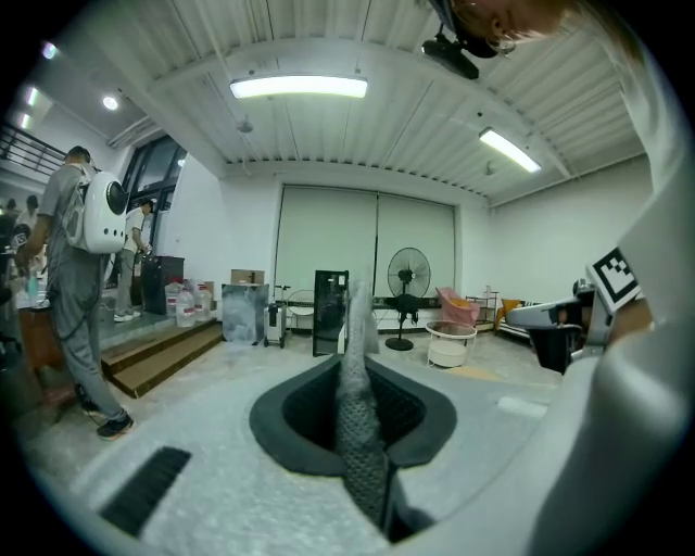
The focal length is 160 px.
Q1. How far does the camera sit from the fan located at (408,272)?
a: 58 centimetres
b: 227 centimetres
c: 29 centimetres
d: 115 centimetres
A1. b

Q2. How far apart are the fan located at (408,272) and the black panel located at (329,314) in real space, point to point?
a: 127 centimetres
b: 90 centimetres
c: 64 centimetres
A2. a

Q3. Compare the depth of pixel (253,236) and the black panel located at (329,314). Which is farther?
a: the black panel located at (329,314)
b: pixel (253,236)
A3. b

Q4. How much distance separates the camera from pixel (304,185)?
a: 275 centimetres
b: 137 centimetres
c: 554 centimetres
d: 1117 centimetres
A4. a

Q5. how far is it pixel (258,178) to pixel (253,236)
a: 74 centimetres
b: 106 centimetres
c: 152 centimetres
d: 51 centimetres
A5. b

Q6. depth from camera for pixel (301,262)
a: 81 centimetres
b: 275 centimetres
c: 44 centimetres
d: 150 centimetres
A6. b

